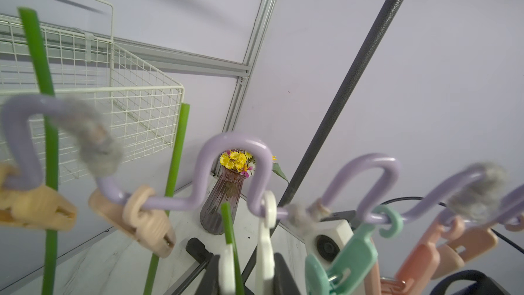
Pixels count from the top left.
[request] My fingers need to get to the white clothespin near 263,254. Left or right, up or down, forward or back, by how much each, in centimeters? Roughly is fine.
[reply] right 1 centimeter, up 2 centimeters, back 1 centimeter
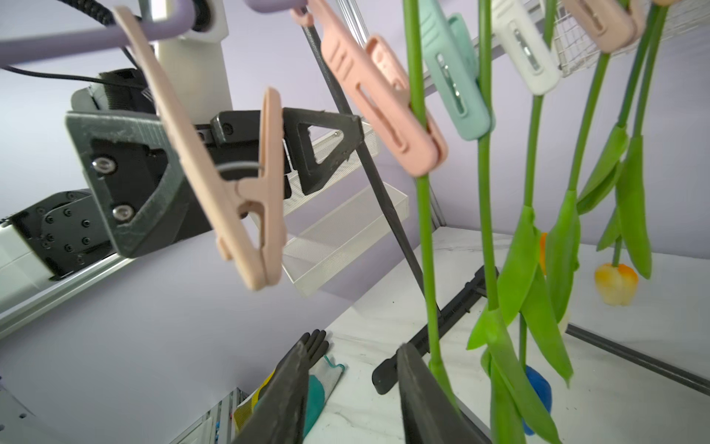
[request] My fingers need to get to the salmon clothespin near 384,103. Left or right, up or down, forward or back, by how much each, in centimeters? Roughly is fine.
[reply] right 1 centimeter, up 8 centimeters, forward 3 centimeters
